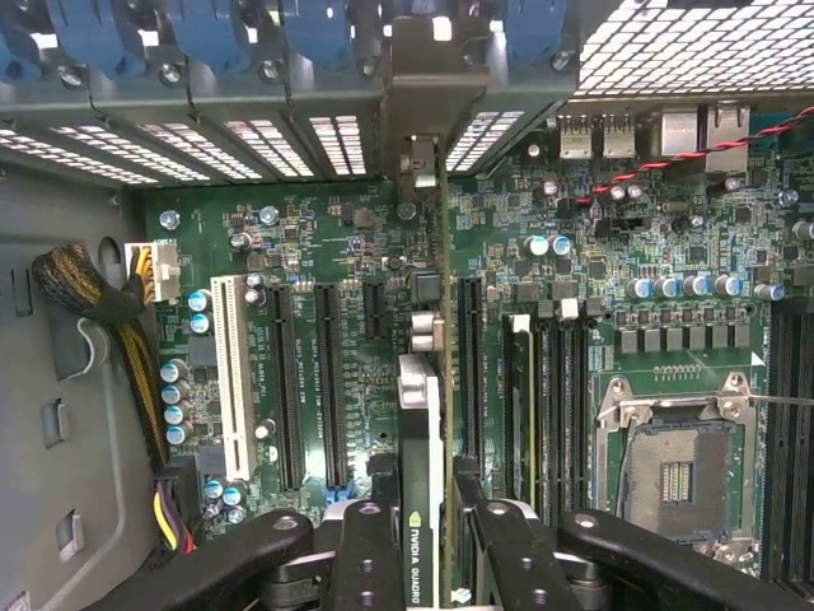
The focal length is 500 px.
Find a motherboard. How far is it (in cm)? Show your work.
Pixel: (608, 323)
Endpoints: (162, 360), (770, 360)
Size in pixels = 770 - 162 = 608 px
Real size: about 27.6 cm
Distance = focal length * real size / size in pixels = 500 * 27.6 / 608 = 22.7 cm
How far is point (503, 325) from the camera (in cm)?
22.4
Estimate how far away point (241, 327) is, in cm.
21.0
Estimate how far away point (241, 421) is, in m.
0.210
